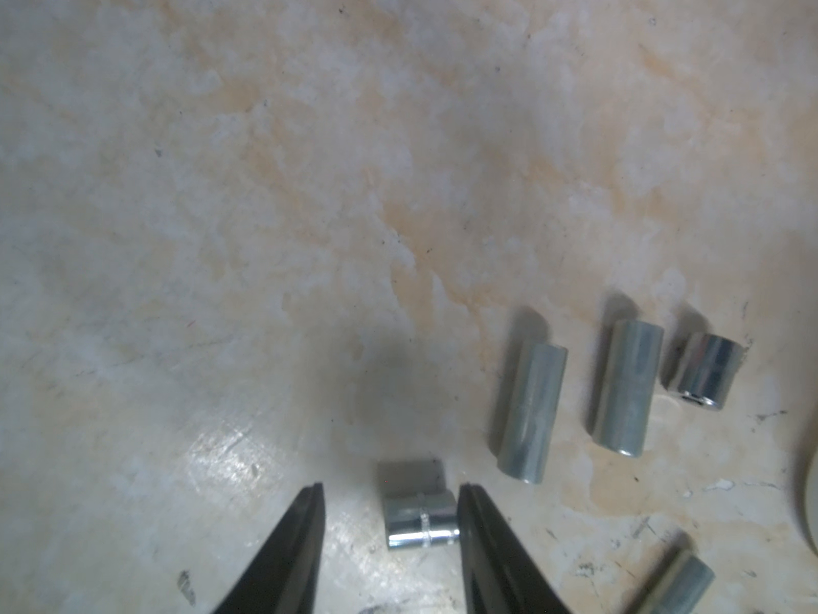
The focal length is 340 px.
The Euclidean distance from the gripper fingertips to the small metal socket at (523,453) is 5 cm.
